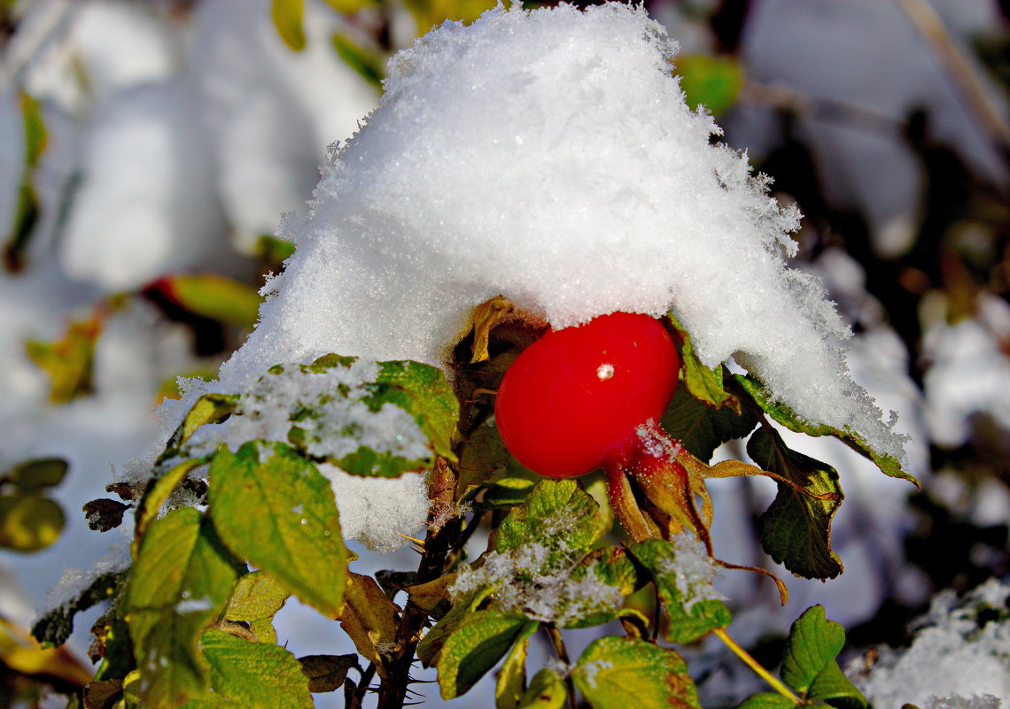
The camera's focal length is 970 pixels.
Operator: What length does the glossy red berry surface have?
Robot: about 2.5 centimetres
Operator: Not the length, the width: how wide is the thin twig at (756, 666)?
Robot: about 0.1 centimetres
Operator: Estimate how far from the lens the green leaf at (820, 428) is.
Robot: about 12.3 centimetres
